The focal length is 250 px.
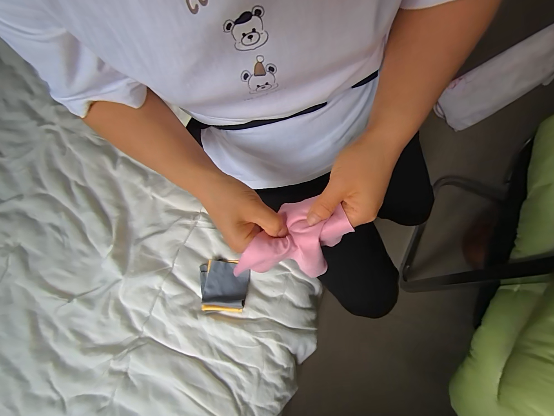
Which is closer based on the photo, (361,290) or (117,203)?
(361,290)

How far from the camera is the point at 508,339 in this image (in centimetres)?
37.8

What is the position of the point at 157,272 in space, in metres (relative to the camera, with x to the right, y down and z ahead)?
(-0.223, 0.120, 0.461)

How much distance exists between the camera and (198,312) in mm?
447

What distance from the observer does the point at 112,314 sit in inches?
17.76

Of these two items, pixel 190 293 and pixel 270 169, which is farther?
pixel 190 293

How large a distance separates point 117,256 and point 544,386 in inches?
24.76

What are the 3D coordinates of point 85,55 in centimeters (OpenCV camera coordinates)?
(-16.6, -13.2, 21.4)

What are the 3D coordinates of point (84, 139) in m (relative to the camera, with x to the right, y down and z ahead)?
(-0.459, -0.163, 0.588)

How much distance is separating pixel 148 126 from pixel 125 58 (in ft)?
0.294

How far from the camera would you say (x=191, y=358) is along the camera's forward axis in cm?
42.8

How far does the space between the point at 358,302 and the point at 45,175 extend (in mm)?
736

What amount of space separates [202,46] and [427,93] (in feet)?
0.665

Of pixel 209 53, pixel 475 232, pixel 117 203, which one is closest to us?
pixel 209 53

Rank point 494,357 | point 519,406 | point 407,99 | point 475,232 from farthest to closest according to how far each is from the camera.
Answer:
point 475,232, point 494,357, point 519,406, point 407,99

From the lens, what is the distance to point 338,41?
19.8cm

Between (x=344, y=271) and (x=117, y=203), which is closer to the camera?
(x=344, y=271)

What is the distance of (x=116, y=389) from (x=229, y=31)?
0.550 m

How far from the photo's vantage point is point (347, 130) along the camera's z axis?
1.094ft

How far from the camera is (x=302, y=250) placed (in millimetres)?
251

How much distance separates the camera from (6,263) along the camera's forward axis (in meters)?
0.499

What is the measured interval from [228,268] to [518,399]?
1.389 ft

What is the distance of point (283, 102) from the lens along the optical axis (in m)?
0.260
